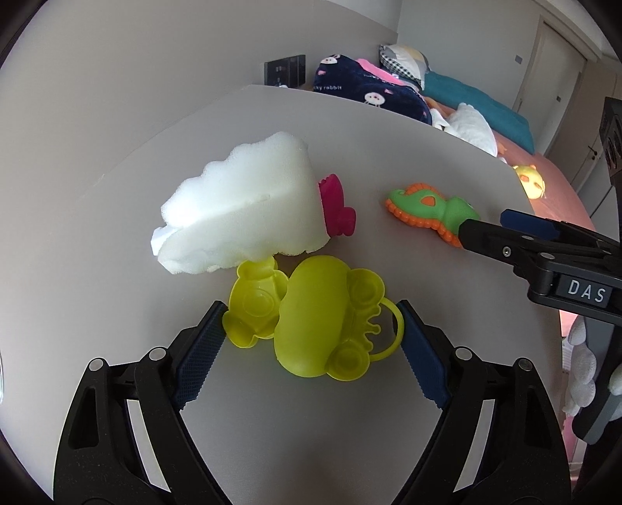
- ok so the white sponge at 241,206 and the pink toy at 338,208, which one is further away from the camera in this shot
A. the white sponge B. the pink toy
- B
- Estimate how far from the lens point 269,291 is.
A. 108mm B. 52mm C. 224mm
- A
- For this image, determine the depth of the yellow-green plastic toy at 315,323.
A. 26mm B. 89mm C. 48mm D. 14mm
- B
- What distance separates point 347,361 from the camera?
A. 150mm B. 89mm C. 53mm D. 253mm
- B
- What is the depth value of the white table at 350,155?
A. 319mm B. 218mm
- B
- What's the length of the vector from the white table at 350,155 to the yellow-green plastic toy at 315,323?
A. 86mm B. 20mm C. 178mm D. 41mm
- C
